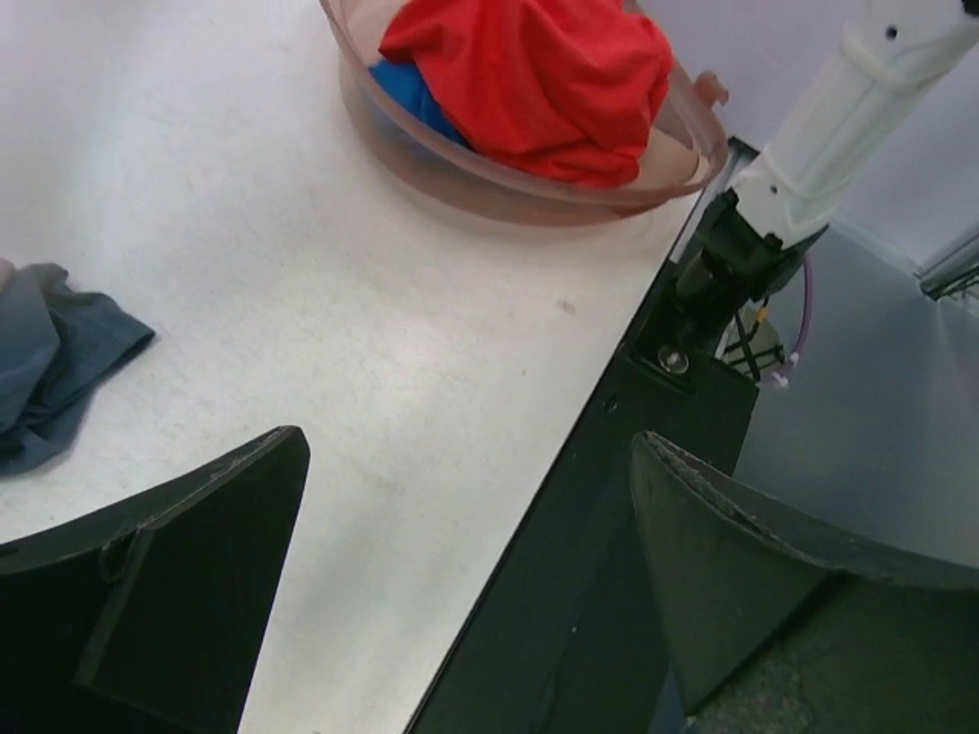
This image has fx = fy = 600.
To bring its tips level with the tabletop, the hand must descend 27 centimetres.
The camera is 40 centimetres above the tabletop.
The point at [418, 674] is 0 centimetres above the tabletop.
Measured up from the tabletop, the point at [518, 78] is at 12 centimetres.
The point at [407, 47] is 9 centimetres above the tabletop.
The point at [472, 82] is 11 centimetres above the tabletop.
